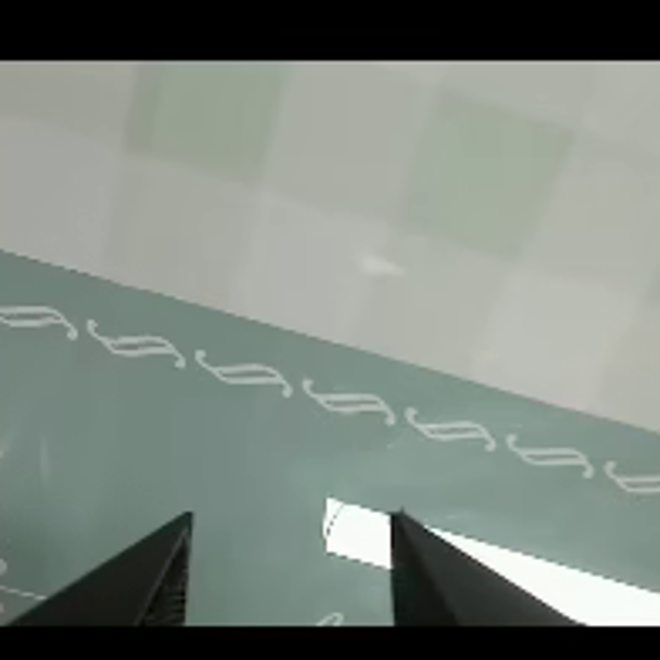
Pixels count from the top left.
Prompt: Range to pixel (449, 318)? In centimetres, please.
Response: ~25.2 cm.

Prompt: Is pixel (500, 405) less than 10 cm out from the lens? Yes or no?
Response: No.

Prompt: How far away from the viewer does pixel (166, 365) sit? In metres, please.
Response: ~0.256 m.

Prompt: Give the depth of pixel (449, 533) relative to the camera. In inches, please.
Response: ~11.1 in.

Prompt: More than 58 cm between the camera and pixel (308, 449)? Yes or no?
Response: No.

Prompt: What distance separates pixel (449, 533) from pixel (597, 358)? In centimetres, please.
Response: ~8.2 cm.

